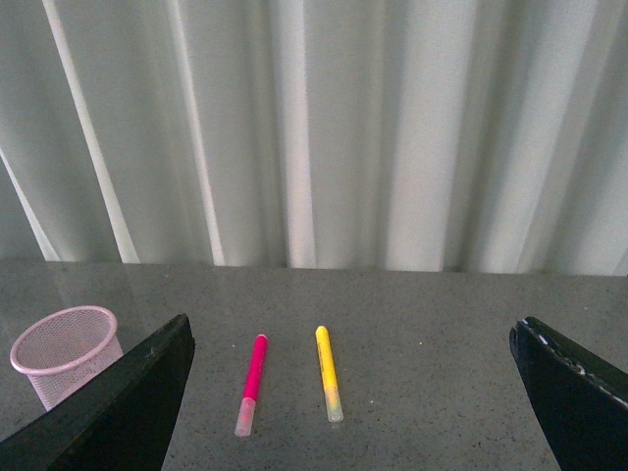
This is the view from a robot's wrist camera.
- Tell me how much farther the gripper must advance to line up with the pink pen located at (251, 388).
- About 8.4 in
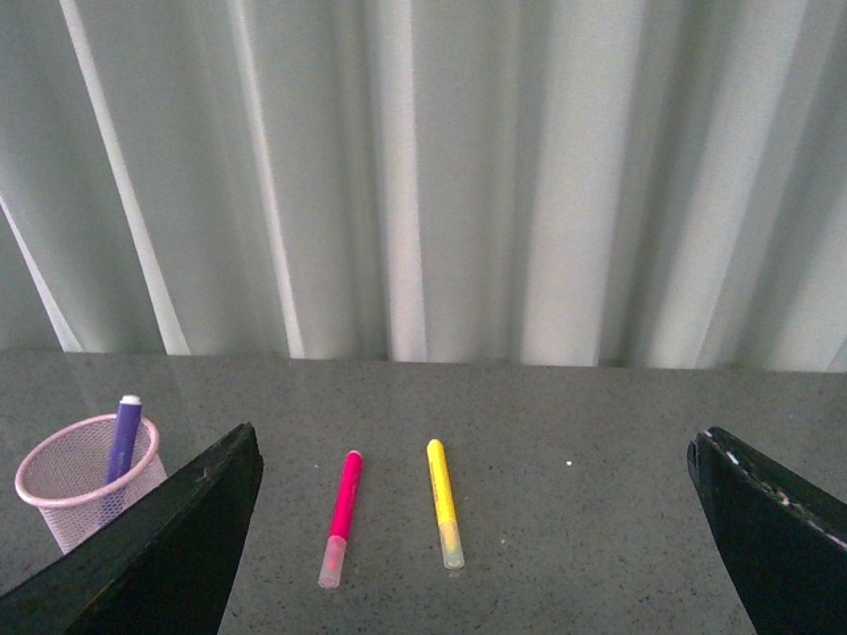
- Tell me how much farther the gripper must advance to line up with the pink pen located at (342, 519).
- About 8.5 in
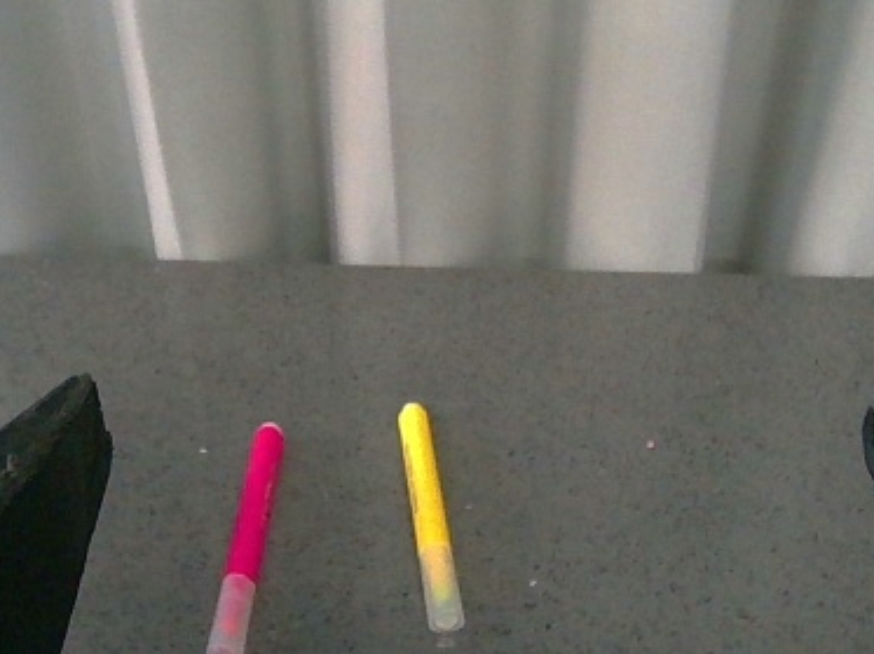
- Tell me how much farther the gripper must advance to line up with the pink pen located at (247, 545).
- About 8.5 in
